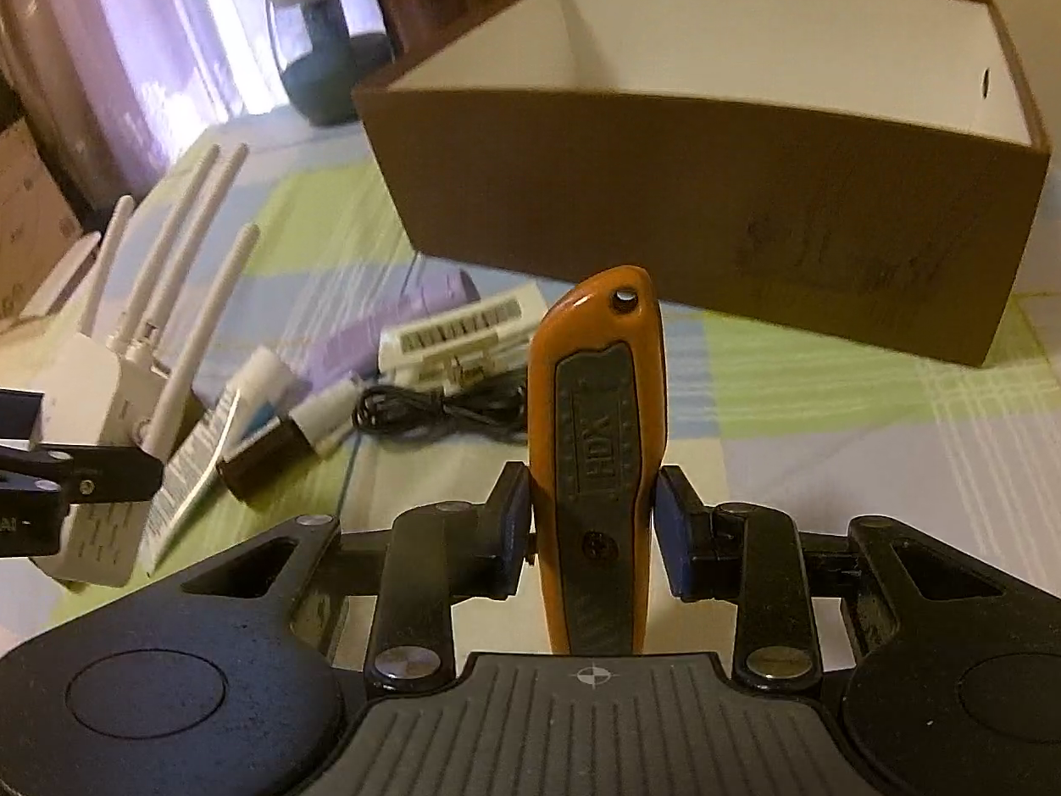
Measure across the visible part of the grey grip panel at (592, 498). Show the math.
Physical size ≈ 1.6 cm
Edges: (555, 498), (636, 498)
Size in the image = 636 - 555 = 81 px
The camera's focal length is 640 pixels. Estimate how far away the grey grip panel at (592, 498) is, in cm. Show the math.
Depth = focal length · physical size / size in the image = 640 · 1.6 / 81 = 12.6 cm
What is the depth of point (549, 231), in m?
0.327
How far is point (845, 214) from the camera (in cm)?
24.0
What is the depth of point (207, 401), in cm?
33.1
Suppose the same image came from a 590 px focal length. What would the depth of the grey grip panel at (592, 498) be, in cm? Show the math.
Depth = focal length · physical size / size in the image = 590 · 1.6 / 81 = 11.7 cm
